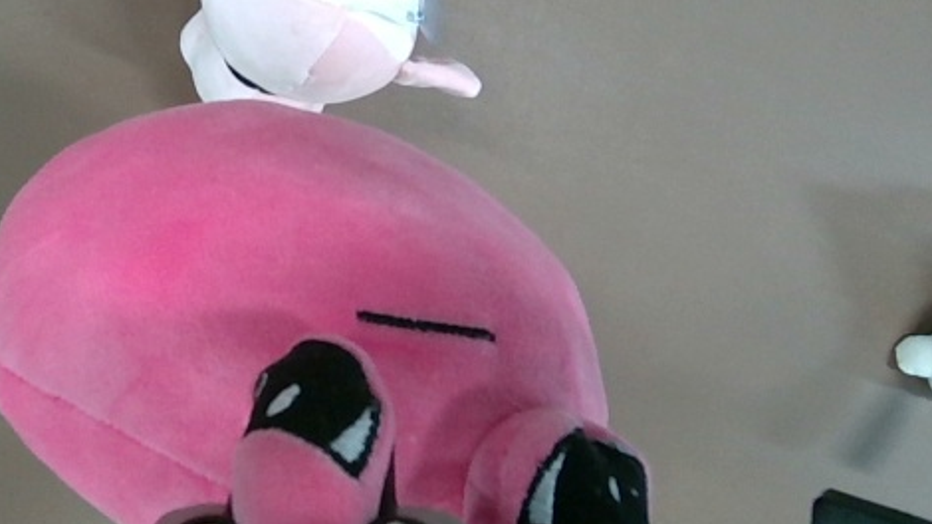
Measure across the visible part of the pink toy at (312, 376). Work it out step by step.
Actual size ≈ 13.7 cm
Opposite edges: (36, 452), (579, 304)
Apparent size = √((579 − 36)² + (452 − 304)²) = 563 px
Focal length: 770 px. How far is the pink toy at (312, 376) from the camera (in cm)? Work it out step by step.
Distance = focal length × actual size / apparent size = 770 × 13.7 / 563 = 18.7 cm
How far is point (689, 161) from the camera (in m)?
0.606
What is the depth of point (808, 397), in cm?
71.1
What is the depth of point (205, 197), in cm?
18.1
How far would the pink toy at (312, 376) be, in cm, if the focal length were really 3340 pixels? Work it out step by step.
Distance = focal length × actual size / apparent size = 3340 × 13.7 / 563 = 81.3 cm
